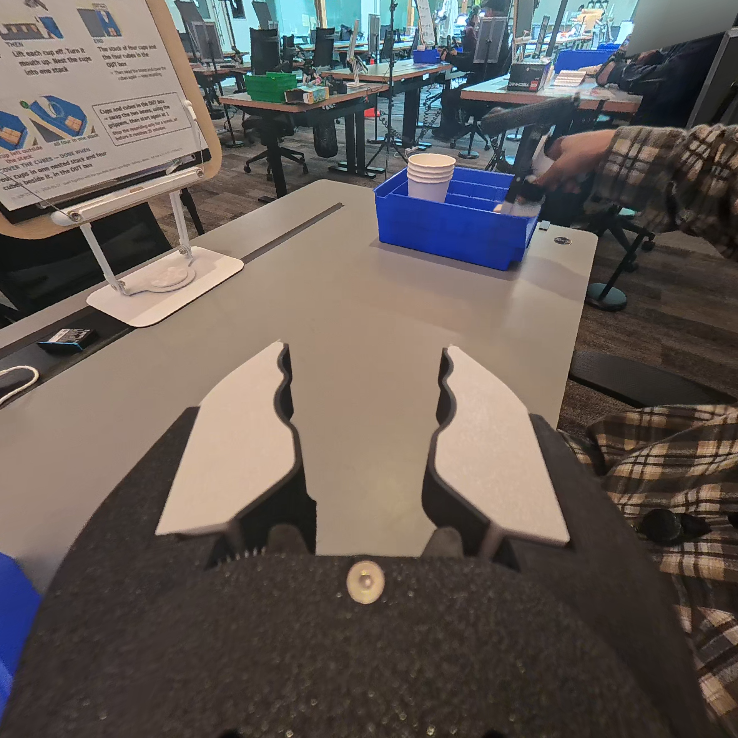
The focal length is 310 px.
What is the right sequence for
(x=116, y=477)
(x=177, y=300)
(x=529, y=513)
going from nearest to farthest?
(x=529, y=513), (x=116, y=477), (x=177, y=300)

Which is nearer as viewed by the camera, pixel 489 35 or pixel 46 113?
pixel 46 113

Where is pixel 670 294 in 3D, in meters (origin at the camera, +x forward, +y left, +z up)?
(1.796, -1.751, 0.431)

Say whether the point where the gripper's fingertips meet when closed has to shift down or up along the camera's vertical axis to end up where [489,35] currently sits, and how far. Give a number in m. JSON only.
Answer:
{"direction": "up", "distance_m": 3.180}

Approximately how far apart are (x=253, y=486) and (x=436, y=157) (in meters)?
0.72

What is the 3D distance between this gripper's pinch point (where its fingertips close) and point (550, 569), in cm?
10.5

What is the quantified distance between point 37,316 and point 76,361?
0.16 metres

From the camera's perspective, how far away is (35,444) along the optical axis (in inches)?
13.41

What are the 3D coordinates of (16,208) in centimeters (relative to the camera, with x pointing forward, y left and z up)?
(34.1, 38.8, 17.7)

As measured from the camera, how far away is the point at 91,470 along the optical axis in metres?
0.32

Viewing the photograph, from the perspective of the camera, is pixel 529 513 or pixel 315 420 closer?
pixel 529 513

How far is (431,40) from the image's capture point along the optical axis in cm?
356.8

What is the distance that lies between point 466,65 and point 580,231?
161.26 inches

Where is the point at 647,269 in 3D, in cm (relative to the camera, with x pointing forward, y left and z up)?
(198.1, -178.1, 63.6)

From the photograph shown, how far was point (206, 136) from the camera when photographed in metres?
0.49

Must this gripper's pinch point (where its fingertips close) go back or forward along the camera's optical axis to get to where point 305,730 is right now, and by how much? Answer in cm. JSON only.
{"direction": "back", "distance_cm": 10.7}

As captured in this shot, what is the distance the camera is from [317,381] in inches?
15.77

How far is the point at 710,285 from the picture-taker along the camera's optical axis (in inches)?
73.11

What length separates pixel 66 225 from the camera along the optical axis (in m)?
0.38

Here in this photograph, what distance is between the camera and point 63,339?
17.39 inches

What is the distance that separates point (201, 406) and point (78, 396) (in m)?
0.43

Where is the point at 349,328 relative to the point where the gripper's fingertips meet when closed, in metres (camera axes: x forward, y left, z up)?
(0.327, 0.029, 0.051)

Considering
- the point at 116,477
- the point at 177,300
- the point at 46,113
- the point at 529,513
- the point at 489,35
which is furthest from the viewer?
the point at 489,35

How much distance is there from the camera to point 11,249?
0.82m

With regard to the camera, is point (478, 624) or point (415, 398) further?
point (415, 398)

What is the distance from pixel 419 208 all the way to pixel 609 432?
0.47 m

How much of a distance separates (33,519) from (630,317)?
87.99 inches
